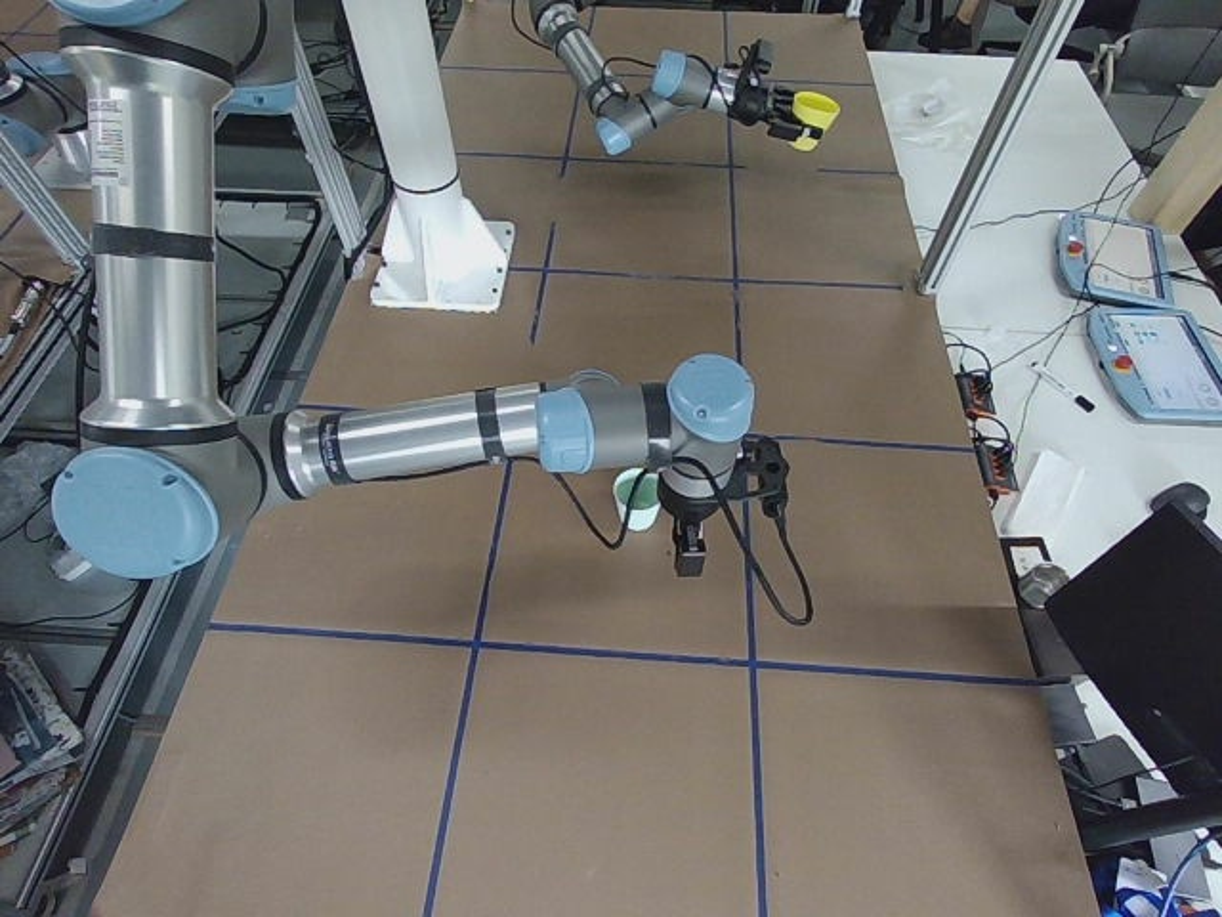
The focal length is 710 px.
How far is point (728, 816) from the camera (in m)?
0.897
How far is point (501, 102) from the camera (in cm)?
185.9
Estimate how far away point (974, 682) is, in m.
0.990
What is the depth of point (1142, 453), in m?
1.345
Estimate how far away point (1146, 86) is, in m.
2.661
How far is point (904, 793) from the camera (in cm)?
91.1
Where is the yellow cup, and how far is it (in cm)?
(808, 106), 132.3 cm
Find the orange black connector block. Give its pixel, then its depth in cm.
(993, 444), 129.4 cm
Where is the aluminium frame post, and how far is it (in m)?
(1047, 31), 1.016 m
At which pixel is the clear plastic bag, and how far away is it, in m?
(925, 113), 1.960 m
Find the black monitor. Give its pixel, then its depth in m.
(1146, 614), 0.823 m
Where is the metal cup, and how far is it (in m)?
(1041, 579), 1.098 m
